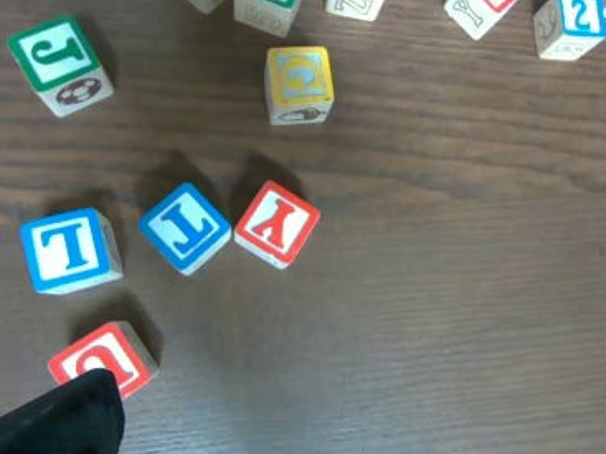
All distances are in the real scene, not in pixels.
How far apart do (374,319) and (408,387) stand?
4.0 centimetres

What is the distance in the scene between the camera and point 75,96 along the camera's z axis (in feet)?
0.878

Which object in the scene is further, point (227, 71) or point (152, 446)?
point (227, 71)

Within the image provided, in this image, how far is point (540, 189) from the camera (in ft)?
1.003

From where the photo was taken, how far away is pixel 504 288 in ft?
0.963

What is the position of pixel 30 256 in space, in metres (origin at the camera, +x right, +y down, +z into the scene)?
(-0.112, 0.012, 0.239)

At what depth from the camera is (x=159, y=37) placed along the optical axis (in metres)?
0.292

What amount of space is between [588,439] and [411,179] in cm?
17.7

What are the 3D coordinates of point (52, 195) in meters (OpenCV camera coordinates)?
(-0.119, -0.015, 0.274)

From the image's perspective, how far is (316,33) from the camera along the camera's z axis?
303 mm

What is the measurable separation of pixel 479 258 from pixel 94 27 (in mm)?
240

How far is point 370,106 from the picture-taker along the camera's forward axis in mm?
300

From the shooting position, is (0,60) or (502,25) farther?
(502,25)

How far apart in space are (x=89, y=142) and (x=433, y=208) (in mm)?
182

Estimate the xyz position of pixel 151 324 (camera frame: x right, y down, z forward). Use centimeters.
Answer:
(-7.2, 4.7, 27.0)

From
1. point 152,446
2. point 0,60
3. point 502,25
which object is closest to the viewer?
point 152,446

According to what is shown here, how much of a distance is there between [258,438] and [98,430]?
0.185 metres

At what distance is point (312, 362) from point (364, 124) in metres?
0.131

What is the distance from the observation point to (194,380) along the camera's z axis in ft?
0.878

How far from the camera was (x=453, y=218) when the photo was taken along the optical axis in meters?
0.296

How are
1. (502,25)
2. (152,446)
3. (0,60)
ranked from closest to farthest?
(152,446)
(0,60)
(502,25)

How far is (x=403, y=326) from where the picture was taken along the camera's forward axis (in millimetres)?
283

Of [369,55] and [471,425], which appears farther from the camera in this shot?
[369,55]
